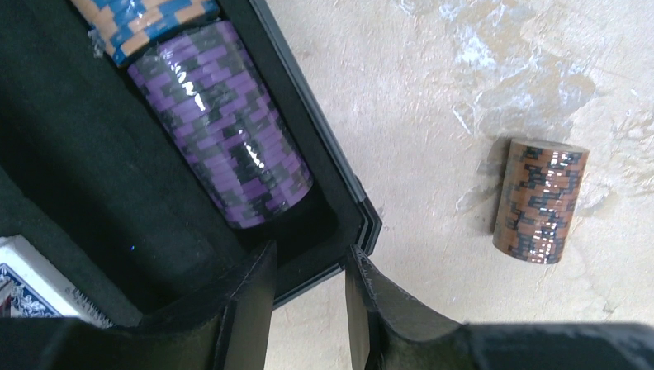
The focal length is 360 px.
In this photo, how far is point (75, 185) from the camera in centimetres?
14.7

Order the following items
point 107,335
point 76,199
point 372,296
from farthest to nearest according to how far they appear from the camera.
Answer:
point 76,199 → point 372,296 → point 107,335

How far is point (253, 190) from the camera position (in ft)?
0.421

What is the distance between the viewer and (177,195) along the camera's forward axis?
0.451 ft

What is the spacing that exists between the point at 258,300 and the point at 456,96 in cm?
16.3

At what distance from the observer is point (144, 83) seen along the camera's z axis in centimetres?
11.3

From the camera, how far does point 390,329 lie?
0.062 metres

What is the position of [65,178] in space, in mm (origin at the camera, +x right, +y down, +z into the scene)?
(-108, -3, 146)

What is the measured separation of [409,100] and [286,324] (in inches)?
6.29

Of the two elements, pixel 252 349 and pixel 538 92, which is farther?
pixel 538 92

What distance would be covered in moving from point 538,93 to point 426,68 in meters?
0.077

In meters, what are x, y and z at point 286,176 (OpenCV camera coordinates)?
(-0.015, -0.003, 0.135)

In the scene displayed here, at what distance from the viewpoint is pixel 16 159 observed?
0.132 meters

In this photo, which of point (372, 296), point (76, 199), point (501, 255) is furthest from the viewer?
point (501, 255)

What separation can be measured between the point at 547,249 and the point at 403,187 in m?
0.090

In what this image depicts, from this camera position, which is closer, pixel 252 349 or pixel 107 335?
pixel 107 335

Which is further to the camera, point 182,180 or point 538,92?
point 538,92

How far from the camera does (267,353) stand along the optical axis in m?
0.234

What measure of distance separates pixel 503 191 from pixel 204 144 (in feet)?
0.599

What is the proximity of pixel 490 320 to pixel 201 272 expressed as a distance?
0.215 meters

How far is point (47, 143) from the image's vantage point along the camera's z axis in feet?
0.465

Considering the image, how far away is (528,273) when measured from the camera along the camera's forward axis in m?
0.260

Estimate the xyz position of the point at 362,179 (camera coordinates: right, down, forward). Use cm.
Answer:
(2.1, -0.3, 21.0)
